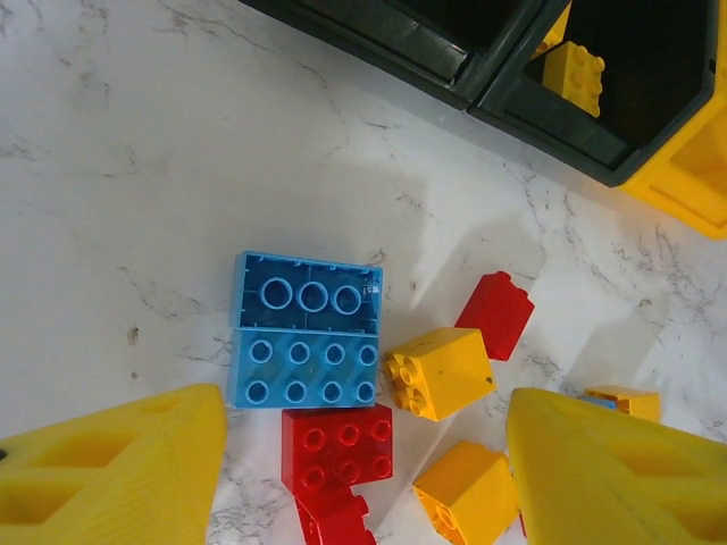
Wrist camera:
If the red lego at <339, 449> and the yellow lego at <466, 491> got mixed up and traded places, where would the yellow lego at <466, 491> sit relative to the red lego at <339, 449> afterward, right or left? Left
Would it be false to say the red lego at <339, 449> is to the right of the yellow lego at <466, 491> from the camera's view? Yes
